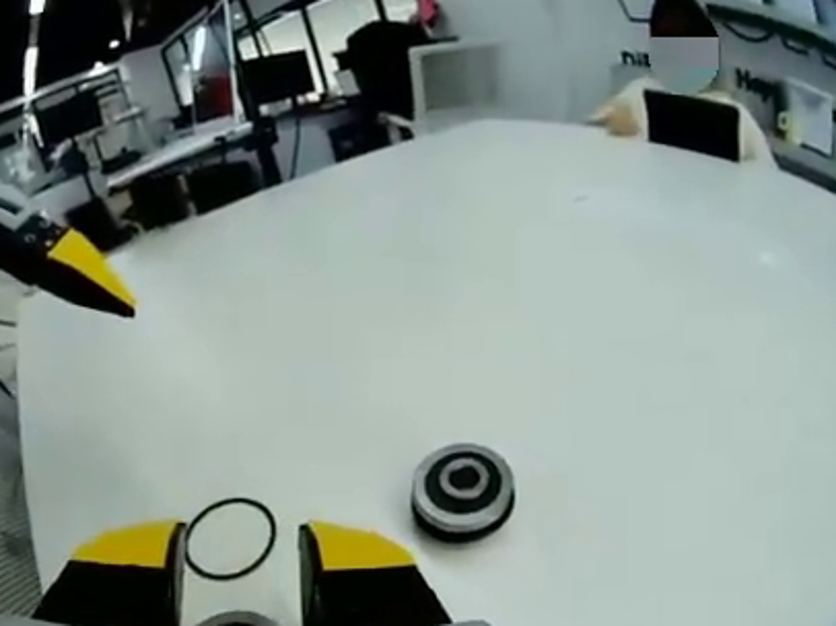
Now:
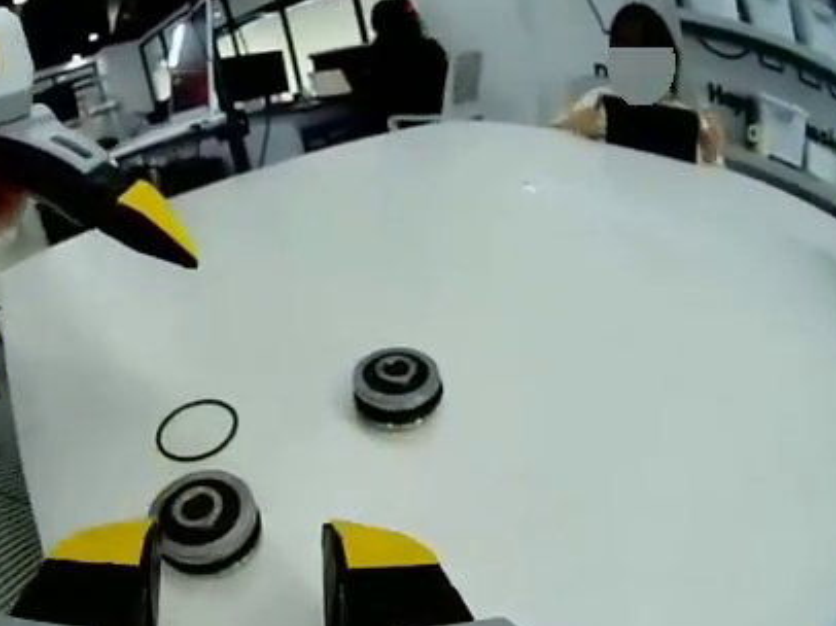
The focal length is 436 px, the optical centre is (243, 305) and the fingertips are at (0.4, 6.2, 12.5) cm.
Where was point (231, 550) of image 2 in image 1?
out of view
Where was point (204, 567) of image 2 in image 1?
out of view
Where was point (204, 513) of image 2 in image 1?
out of view
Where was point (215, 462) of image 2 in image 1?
[247, 588]
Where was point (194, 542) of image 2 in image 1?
out of view
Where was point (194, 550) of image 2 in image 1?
out of view
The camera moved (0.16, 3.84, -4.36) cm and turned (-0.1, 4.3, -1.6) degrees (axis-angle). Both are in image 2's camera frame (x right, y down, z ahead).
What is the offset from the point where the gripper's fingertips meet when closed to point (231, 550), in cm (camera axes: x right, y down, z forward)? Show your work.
In image 1: out of view, so can't triangulate
Depth ~ 13.7 cm
Right of the camera ~ -0.4 cm
Down from the camera ~ 8.7 cm
From the fingertips = (right, down, depth) - fingertips = (-0.4, 8.7, 13.7) - (0.4, 6.2, 12.5) = (-0.8, 2.5, 1.2) cm
Between the fingers? no
